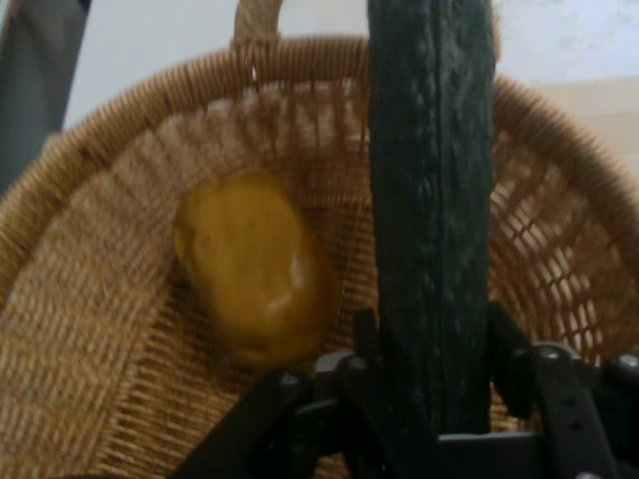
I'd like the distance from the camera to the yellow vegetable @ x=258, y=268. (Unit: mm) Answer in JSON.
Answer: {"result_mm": 238}
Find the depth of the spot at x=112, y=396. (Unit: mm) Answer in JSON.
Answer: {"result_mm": 248}
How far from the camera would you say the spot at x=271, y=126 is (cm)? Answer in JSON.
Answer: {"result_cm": 26.9}
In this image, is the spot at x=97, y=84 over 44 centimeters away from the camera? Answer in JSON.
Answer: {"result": false}
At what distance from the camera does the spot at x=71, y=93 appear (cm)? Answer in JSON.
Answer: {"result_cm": 34.7}
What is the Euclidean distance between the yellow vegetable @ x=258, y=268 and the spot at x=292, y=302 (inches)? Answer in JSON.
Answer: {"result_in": 0.8}
